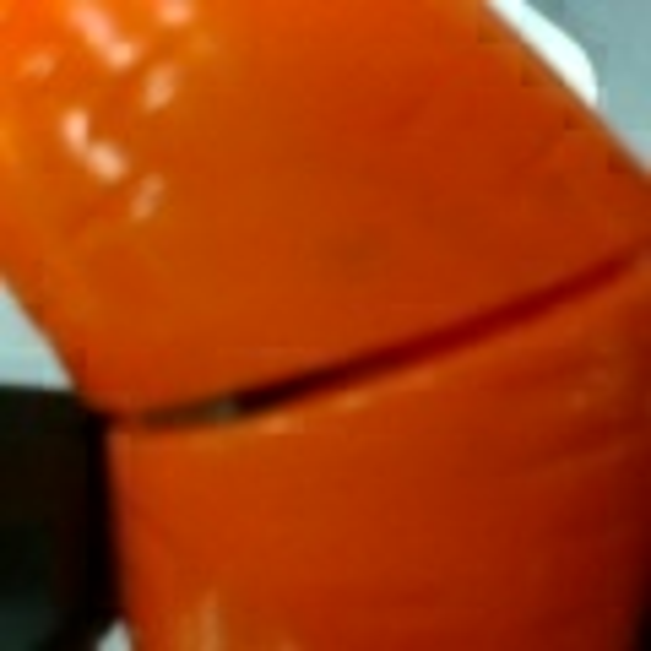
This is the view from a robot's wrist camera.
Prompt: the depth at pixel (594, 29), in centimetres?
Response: 25.7 cm.

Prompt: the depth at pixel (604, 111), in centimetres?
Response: 26.4 cm.

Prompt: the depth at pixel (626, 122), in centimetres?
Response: 26.4 cm.

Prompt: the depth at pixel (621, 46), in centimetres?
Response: 25.7 cm.

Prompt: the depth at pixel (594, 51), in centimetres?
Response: 25.9 cm.

